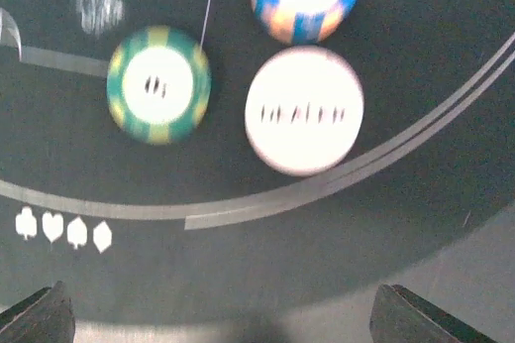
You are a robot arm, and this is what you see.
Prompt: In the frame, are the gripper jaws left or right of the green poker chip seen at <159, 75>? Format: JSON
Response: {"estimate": "right"}

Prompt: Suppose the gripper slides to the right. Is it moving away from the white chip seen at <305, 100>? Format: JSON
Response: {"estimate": false}

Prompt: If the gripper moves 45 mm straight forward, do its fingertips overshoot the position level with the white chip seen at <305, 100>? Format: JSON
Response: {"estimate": false}

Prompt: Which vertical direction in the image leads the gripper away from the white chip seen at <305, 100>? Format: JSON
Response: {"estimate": "down"}

